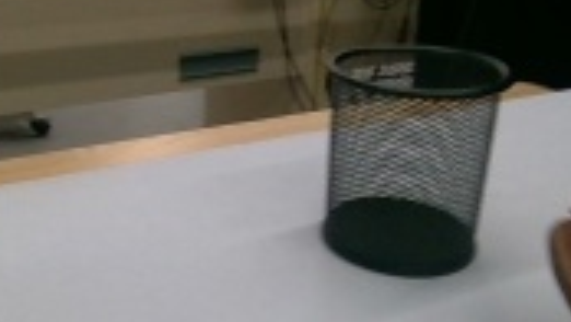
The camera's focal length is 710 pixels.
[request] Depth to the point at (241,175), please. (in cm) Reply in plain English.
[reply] Looking through the camera, the point at (241,175) is about 48 cm away.
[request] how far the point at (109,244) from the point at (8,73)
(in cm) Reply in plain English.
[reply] The distance of the point at (109,244) from the point at (8,73) is about 117 cm.
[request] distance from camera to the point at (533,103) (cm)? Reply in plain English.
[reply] The range from the camera to the point at (533,103) is 66 cm.
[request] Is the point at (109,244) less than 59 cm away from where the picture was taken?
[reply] yes
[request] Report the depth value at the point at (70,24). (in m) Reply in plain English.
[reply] The point at (70,24) has a depth from the camera of 1.45 m.
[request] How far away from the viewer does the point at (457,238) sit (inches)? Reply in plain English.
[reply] From where the picture was taken, the point at (457,238) is about 15 in away.
